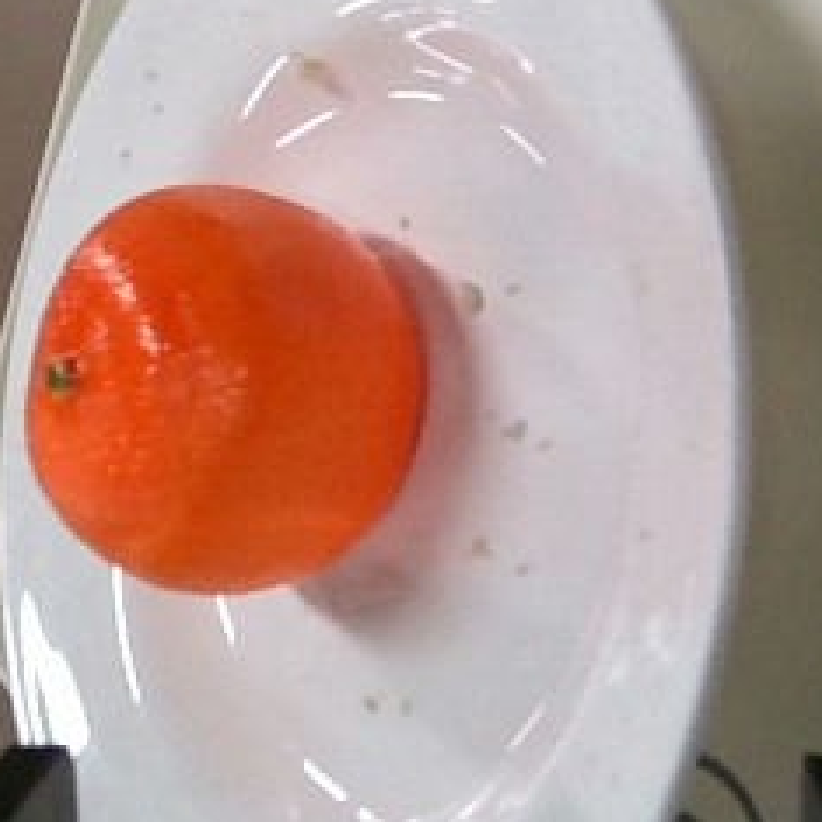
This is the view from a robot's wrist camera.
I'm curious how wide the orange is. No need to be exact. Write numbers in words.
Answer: six centimetres
